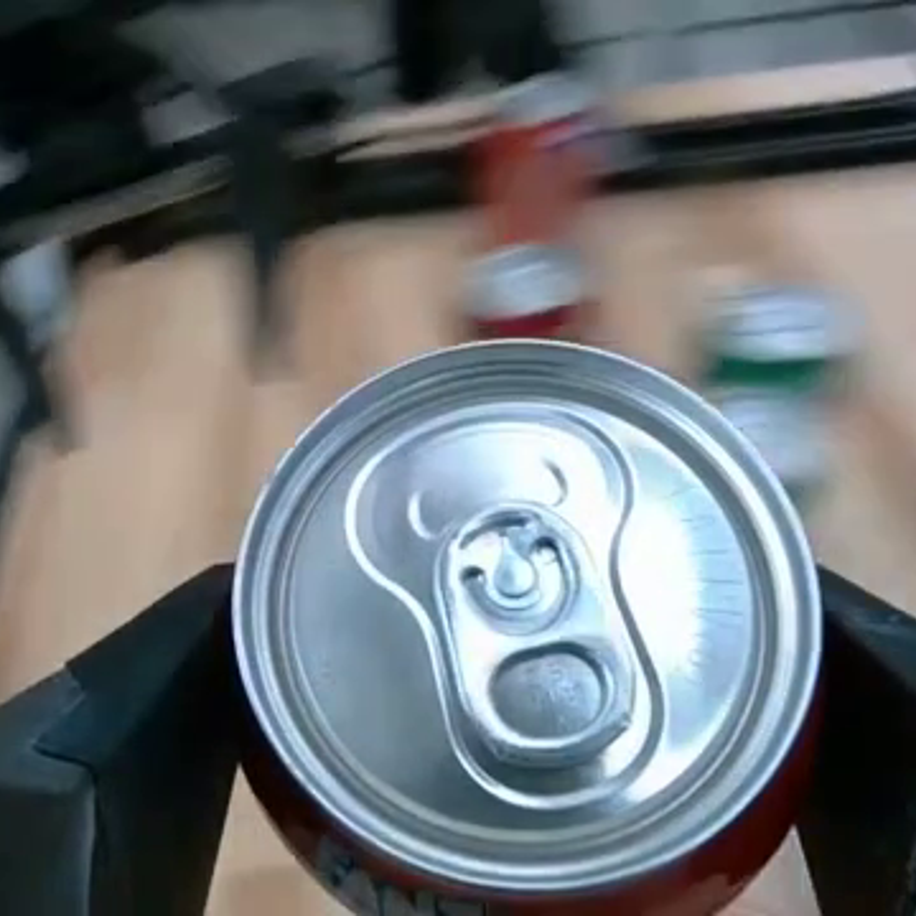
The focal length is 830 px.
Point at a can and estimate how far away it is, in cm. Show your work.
Location: (525, 634)
Edges: (232, 627), (820, 627)
Size in pixels = 820 - 232 = 588 px
Physical size ~ 5.7 cm
Depth = focal length * physical size / size in pixels = 830 * 5.7 / 588 = 8.0 cm
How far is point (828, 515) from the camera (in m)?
0.441
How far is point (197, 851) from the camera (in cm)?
8.1
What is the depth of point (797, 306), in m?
0.371
